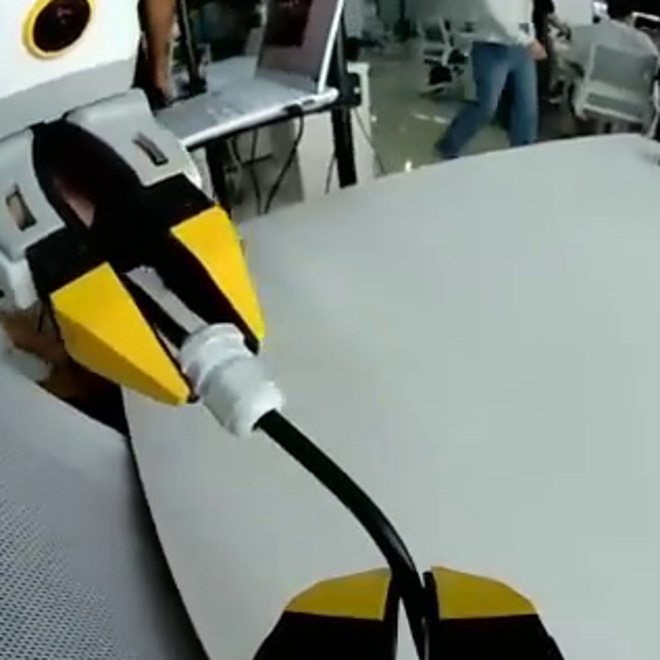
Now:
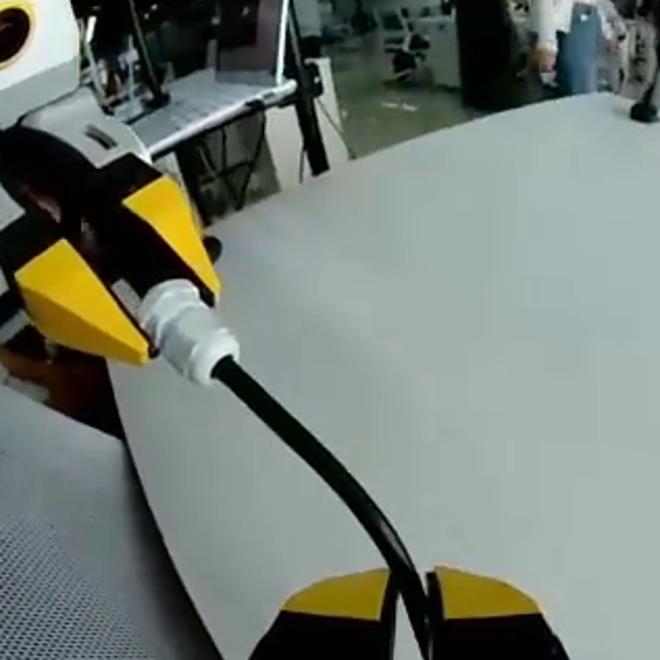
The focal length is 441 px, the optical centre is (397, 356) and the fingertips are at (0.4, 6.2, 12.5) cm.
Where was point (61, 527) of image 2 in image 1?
[59, 521]
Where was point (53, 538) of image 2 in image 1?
[50, 530]
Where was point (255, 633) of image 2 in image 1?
[259, 634]
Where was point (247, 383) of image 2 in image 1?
[286, 430]
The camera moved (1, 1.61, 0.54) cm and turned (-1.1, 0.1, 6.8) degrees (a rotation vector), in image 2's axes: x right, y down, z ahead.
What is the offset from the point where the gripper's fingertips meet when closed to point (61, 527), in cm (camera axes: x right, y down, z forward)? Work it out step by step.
Same point in image 1: (59, 521)
Lens distortion: too large to triangulate
Depth by eye ≈ 20.5 cm
Right of the camera ≈ -21.5 cm
Down from the camera ≈ 10.9 cm
From the fingertips = (right, down, depth) - fingertips = (-21.5, 10.9, 20.5) - (0.4, 6.2, 12.5) = (-21.9, 4.7, 8.0) cm
If I closed now, would that point be between the fingertips? no
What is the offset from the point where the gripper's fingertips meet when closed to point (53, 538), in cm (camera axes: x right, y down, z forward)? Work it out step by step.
Same point in image 1: (50, 530)
Lens distortion: too large to triangulate
Depth by eye ≈ 19.3 cm
Right of the camera ≈ -21.3 cm
Down from the camera ≈ 11.2 cm
From the fingertips = (right, down, depth) - fingertips = (-21.3, 11.2, 19.3) - (0.4, 6.2, 12.5) = (-21.7, 5.0, 6.8) cm
If I closed now, would that point be between the fingertips? no
